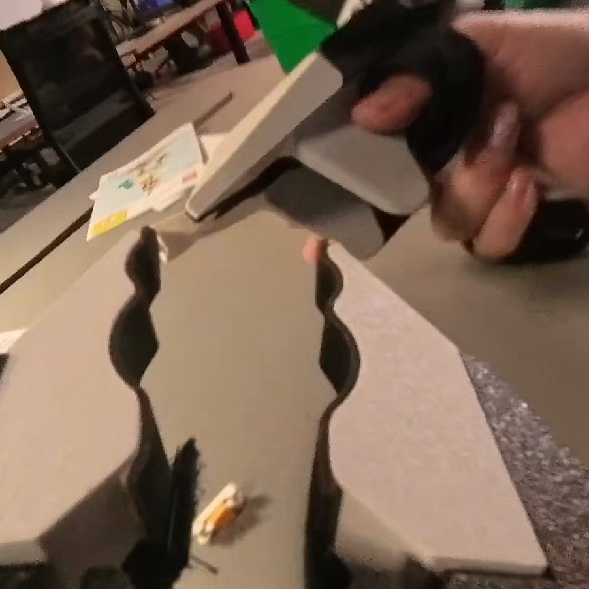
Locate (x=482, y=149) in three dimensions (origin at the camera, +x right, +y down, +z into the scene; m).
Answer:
(0.067, -0.054, 0.203)

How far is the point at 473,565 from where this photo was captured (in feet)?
0.212

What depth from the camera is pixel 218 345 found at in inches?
10.57

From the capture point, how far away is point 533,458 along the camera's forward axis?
7.9cm

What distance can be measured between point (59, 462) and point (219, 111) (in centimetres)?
63.1

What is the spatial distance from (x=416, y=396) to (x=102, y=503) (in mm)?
50

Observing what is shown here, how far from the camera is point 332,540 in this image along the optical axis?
7.6cm

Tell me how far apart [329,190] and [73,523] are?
0.162 meters

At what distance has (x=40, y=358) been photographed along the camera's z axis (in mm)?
87

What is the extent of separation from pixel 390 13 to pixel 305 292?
5.49 inches

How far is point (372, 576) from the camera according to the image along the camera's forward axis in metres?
0.067

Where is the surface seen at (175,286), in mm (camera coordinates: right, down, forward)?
(-79, -5, 336)

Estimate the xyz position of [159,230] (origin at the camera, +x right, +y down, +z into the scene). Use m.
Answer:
(-0.047, -0.022, 0.174)

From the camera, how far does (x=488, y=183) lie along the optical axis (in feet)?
0.671

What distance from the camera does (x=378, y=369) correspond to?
0.303ft

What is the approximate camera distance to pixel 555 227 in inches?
8.87
